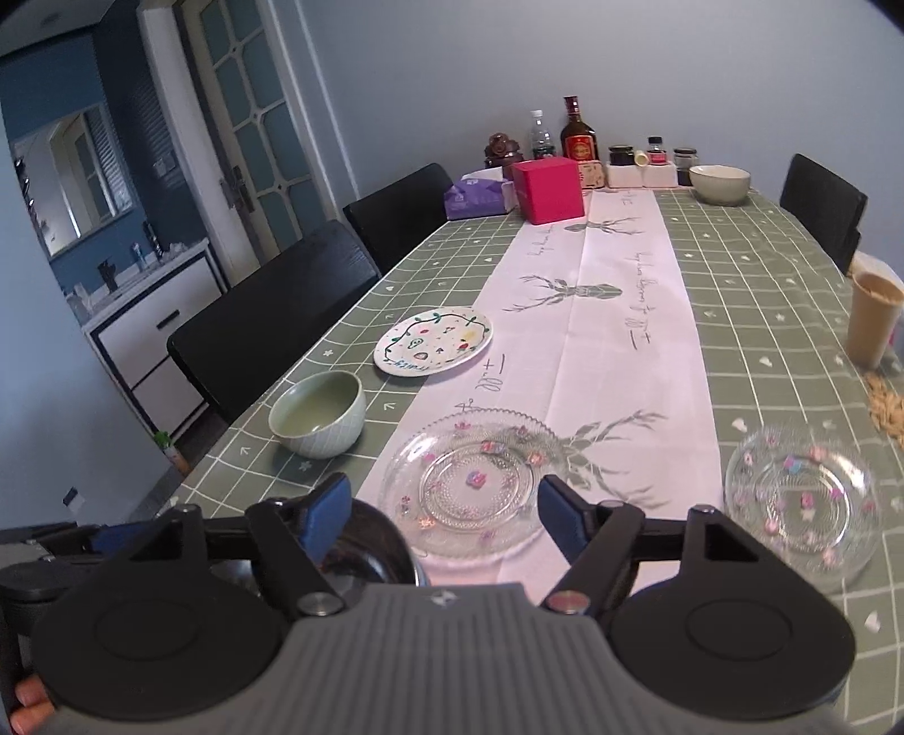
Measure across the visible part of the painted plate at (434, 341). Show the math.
Actual size ≈ 14.6 cm
Edge pixels: (374, 360), (491, 324)
Size in pixels = sqrt((491 - 374)^2 + (360 - 324)^2) = 122 px
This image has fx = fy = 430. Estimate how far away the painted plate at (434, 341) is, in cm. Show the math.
Distance from the camera = focal length * actual size / size in pixels = 430 * 14.6 / 122 = 51.5 cm
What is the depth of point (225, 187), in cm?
168.6
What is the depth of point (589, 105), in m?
0.894
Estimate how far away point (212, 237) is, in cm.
171.9
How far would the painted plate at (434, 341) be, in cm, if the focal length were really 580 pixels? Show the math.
Distance from the camera = focal length * actual size / size in pixels = 580 * 14.6 / 122 = 69.4 cm
